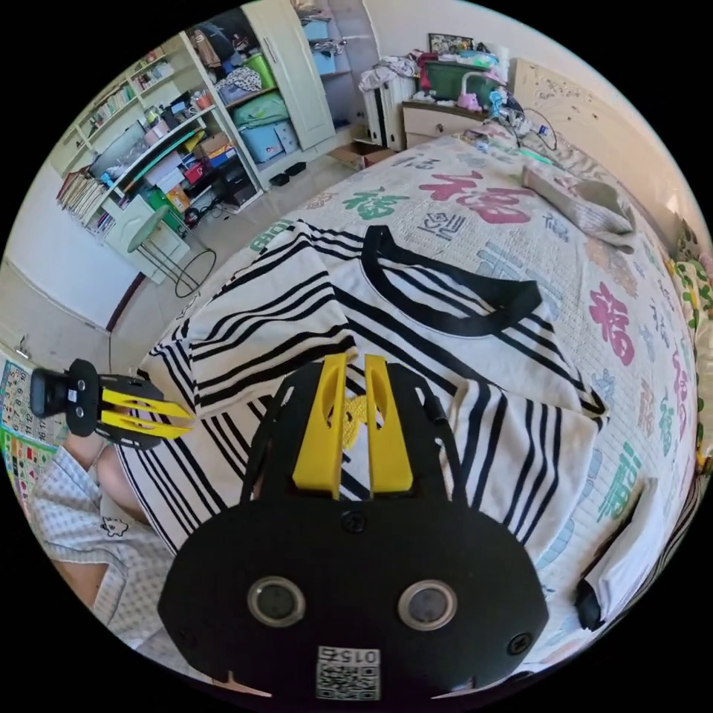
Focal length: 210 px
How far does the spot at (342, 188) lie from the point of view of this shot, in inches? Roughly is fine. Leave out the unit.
14
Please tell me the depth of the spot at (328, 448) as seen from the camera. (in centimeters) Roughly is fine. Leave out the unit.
7
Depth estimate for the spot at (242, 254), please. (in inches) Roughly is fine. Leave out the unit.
12
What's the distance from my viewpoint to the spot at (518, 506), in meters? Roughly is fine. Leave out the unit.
0.14
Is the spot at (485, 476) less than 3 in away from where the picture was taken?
No.
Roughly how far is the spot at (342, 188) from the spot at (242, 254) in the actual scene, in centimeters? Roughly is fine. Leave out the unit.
26
